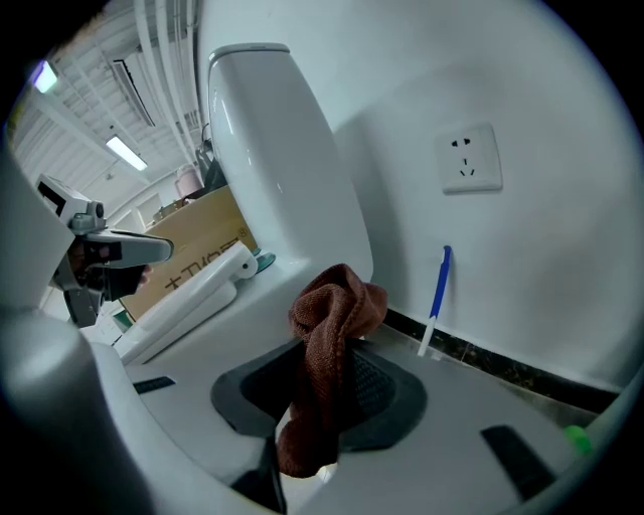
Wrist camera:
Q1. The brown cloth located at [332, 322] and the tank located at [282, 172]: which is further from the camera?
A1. It would be the tank.

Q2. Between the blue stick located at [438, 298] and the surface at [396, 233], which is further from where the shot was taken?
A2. The farther one is the surface at [396, 233].

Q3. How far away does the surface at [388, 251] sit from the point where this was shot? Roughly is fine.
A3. Somewhere near 33 cm.

